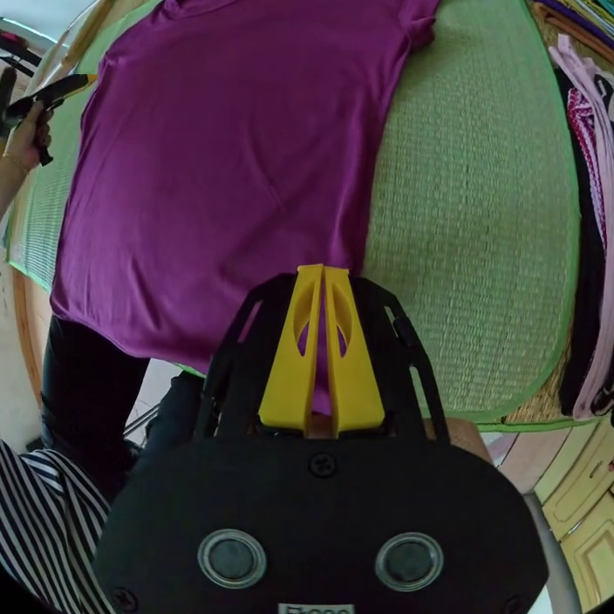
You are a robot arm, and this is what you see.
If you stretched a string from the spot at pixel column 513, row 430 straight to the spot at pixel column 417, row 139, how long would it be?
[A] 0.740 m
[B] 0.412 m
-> [B] 0.412 m
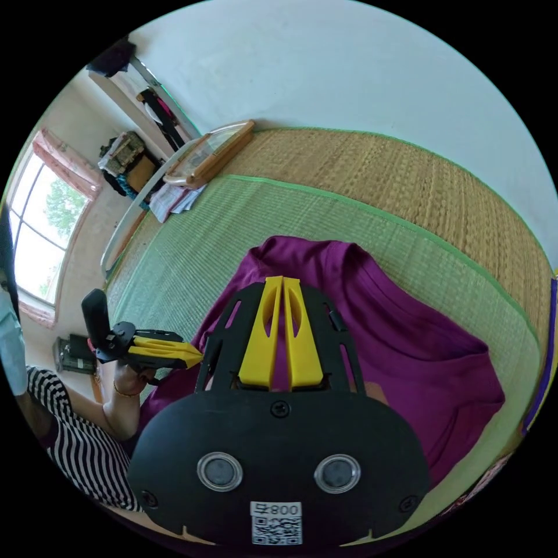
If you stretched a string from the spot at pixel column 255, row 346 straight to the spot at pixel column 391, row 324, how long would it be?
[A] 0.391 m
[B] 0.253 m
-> [B] 0.253 m
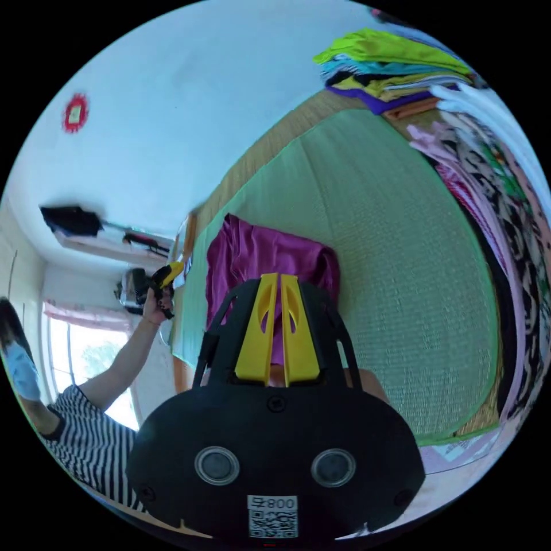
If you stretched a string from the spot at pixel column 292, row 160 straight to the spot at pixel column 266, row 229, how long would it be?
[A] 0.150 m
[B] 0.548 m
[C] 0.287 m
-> [C] 0.287 m
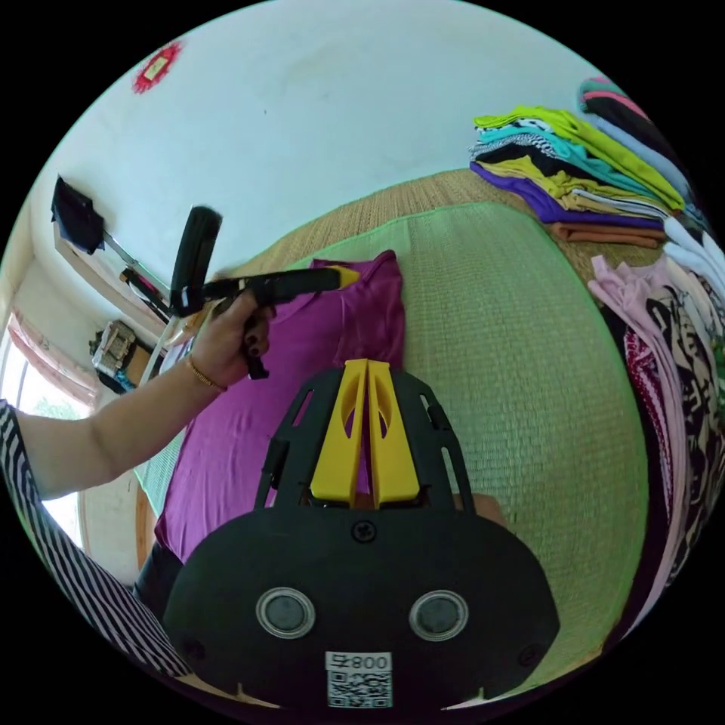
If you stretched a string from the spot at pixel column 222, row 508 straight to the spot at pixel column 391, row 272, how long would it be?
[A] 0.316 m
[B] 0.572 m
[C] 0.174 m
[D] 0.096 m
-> [B] 0.572 m
